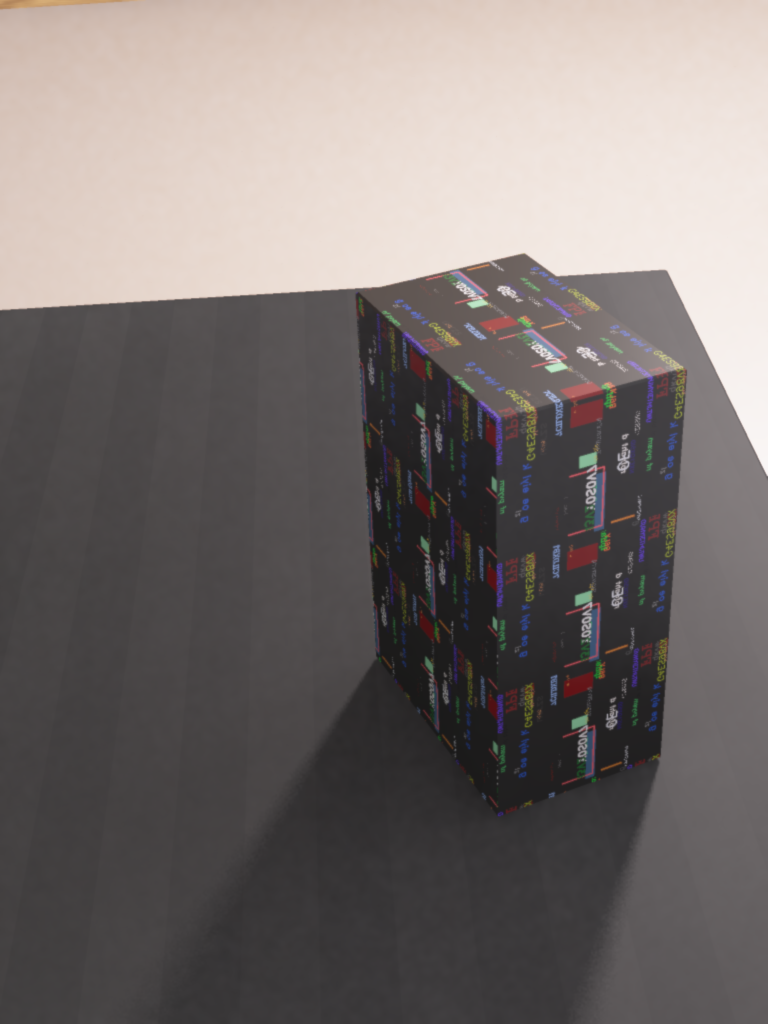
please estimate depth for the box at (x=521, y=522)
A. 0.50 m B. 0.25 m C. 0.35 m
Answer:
A. 0.50 m
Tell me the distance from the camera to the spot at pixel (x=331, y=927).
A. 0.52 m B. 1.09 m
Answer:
A. 0.52 m
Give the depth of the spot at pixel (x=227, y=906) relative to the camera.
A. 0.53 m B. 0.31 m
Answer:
A. 0.53 m
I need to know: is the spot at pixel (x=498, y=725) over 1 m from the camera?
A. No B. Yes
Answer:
A. No
